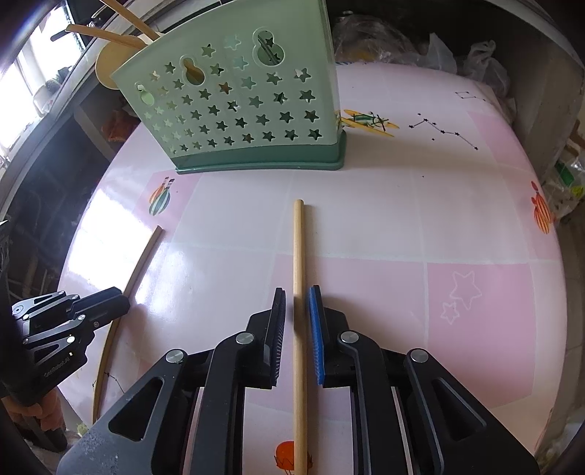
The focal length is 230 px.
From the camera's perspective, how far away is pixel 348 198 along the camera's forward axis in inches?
6.22

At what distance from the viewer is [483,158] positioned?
0.490 feet

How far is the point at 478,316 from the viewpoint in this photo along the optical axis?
9.9cm

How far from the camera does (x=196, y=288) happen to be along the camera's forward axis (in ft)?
0.48

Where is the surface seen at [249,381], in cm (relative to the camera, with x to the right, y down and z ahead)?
(-1.7, 4.9, 6.6)

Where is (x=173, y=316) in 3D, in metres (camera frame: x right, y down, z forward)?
(-0.092, 0.056, 0.140)

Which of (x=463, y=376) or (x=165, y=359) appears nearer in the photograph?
(x=165, y=359)

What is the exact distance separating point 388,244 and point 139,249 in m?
0.22

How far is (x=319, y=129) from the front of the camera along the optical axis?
14.5cm

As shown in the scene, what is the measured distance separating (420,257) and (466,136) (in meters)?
0.16

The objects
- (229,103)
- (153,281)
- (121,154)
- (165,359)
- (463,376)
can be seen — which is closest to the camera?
(165,359)

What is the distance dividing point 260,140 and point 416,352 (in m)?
0.17

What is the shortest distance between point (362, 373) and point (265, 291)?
0.289ft

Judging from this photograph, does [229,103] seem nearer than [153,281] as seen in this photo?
Yes

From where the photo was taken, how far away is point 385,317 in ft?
0.38

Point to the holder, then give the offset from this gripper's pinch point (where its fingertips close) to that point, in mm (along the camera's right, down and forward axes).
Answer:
(249, 110), offset (-37, -130, 9)

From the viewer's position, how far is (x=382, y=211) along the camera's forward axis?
0.15 metres

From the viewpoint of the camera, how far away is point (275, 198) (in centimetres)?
17.1
